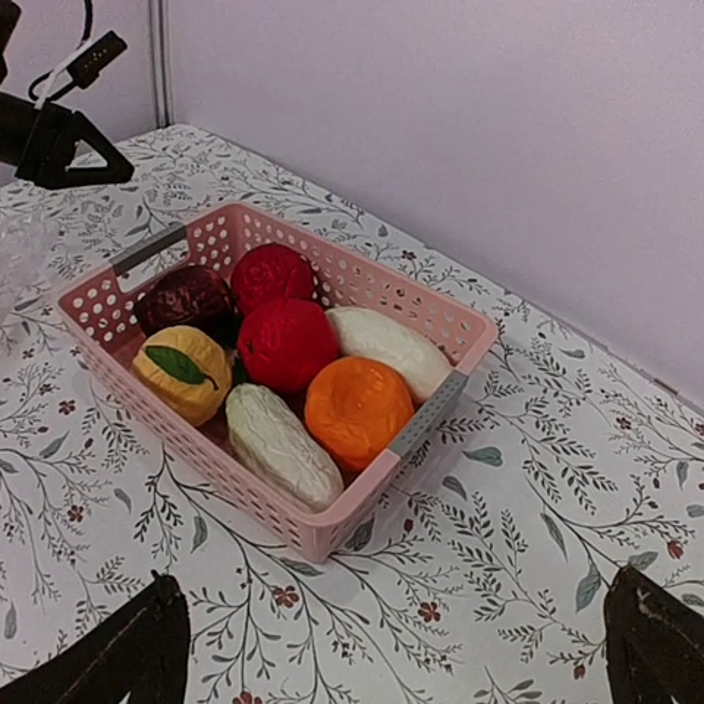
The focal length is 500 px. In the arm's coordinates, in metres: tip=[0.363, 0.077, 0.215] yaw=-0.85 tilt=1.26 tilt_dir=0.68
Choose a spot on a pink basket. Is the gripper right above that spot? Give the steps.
Pink basket: pixel (96, 307)
Where the gripper would land: below the image
Gap right in the image ~ -0.228 m
Gap up in the image ~ 0.260 m
Image right, in the arm's axes = (cos(yaw), sin(yaw)) = (cos(-0.85), sin(-0.85)) = (0.660, -0.751)
Image up, in the arm's axes = (-sin(yaw), cos(yaw)) = (0.751, 0.660)
Move = gap right * image right + gap up * image up = -0.228 * (0.660, -0.751) + 0.260 * (0.751, 0.660) = (0.045, 0.343) m
Goal = tip + move = (0.363, 0.077) + (0.045, 0.343) = (0.408, 0.420) m
Distance to move = sqrt(0.045**2 + 0.343**2) = 0.346 m
Lined up (within 0.02 m)? 0.346 >= 0.02, so no
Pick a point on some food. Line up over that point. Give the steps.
Food: pixel (272, 443)
Where the gripper would land: below the image
Gap right in the image ~ -0.055 m
Gap up in the image ~ 0.146 m
Image right, in the arm's axes = (cos(yaw), sin(yaw)) = (cos(-0.85), sin(-0.85)) = (0.660, -0.751)
Image up, in the arm's axes = (-sin(yaw), cos(yaw)) = (0.751, 0.660)
Move = gap right * image right + gap up * image up = -0.055 * (0.660, -0.751) + 0.146 * (0.751, 0.660) = (0.073, 0.138) m
Goal = tip + move = (0.363, 0.077) + (0.073, 0.138) = (0.436, 0.215) m
Distance to move = sqrt(0.073**2 + 0.138**2) = 0.156 m
Already lined up (within 0.02 m)? 0.156 >= 0.02, so no
